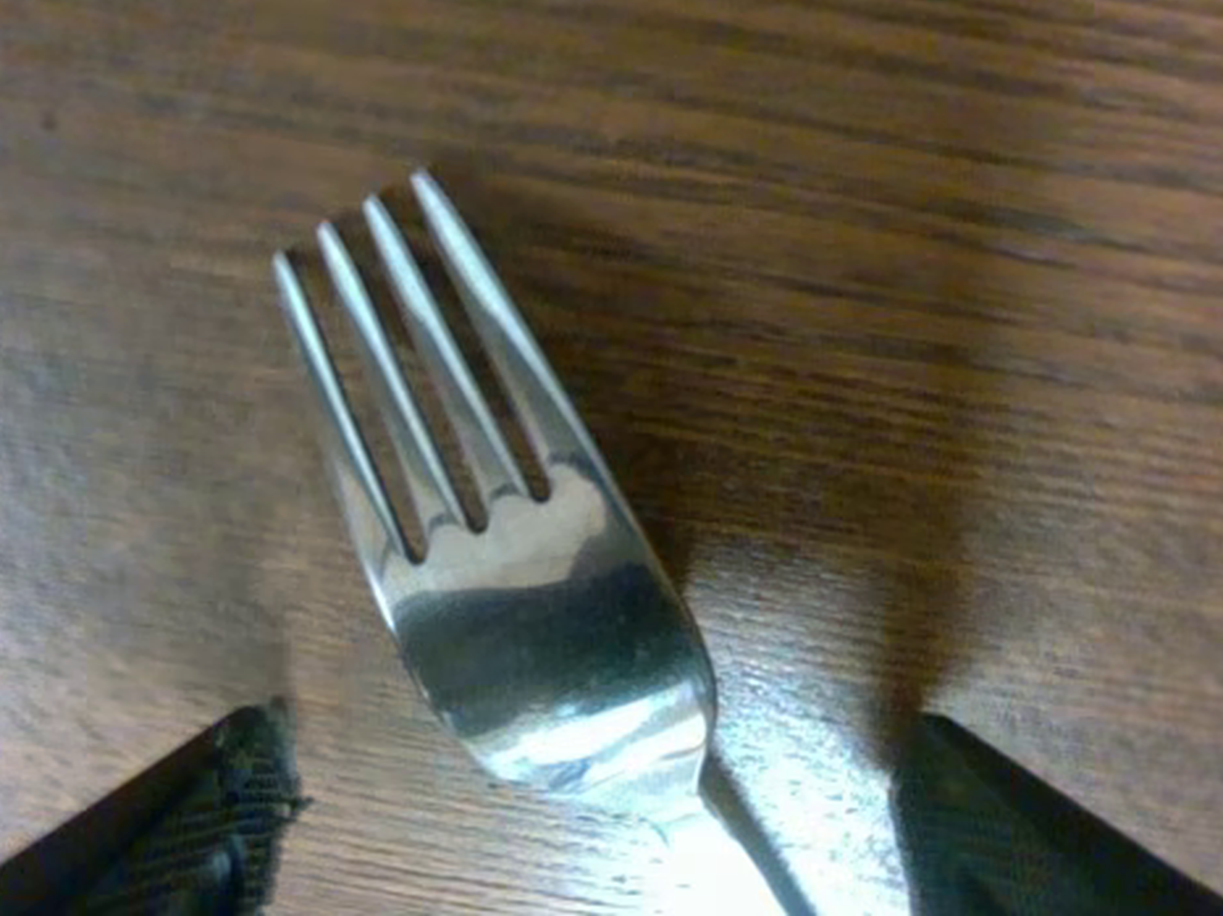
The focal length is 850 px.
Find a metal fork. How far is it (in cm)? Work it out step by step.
Pixel: (534, 615)
Endpoints: (401, 650), (633, 522)
Apparent size = √((633 − 401)² + (650 − 522)²) = 265 px
Actual size ≈ 2.6 cm
Distance = focal length × actual size ÷ apparent size = 850 × 2.6 ÷ 265 = 8.3 cm
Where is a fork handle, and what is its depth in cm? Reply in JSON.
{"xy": [709, 835], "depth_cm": 10.4}
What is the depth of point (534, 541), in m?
0.083
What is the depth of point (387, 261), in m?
0.087
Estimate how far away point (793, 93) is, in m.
0.082
